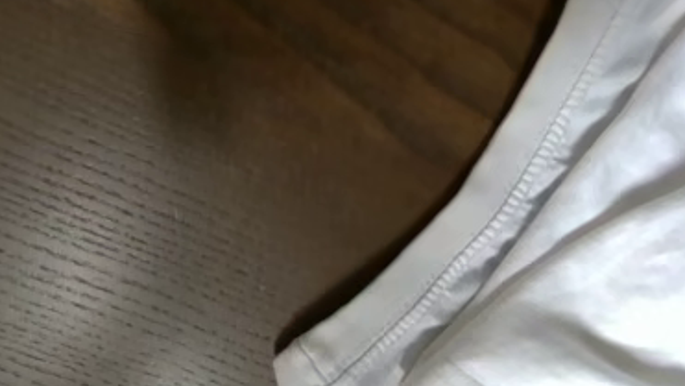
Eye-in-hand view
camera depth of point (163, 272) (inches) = 7.4
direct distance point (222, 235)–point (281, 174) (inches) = 1.1
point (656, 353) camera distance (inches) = 8.7
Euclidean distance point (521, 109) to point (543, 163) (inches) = 0.8
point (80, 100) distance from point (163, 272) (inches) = 2.3
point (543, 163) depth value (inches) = 7.8
